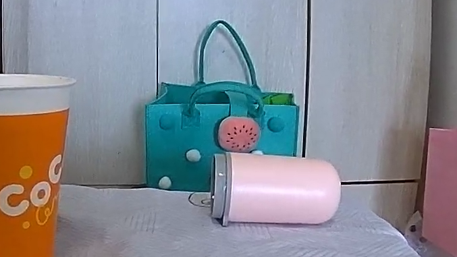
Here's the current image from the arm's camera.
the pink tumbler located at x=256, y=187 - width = 0.059 m
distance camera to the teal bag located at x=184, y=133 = 0.948 m
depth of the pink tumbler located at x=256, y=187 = 0.425 m
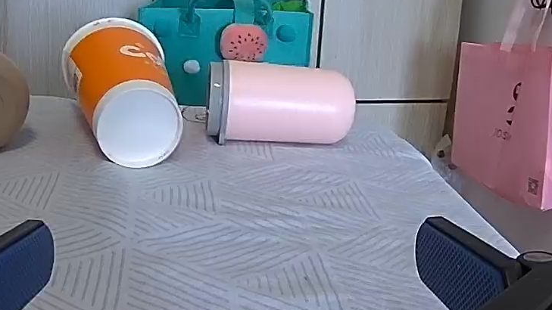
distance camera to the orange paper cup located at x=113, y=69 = 0.388 m
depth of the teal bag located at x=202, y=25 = 0.924 m
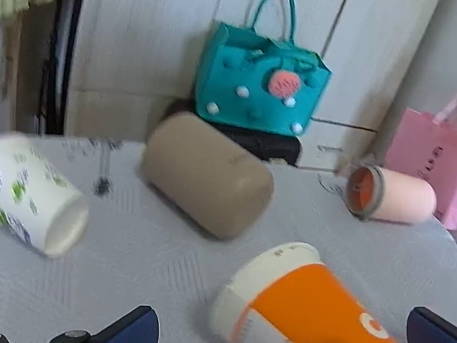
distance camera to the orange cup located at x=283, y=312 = 0.206 m
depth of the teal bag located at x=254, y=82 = 0.842 m
